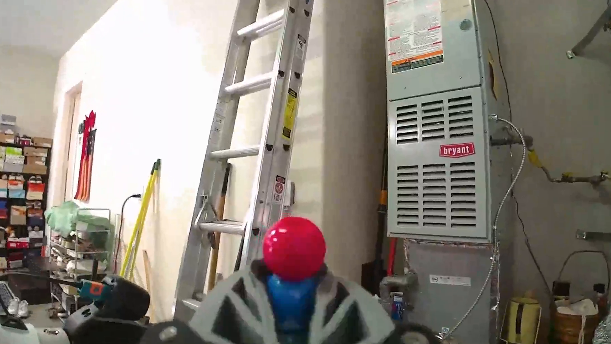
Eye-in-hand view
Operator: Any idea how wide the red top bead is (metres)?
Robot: It measures about 0.020 m.
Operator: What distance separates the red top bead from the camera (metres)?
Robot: 0.104 m, roughly.
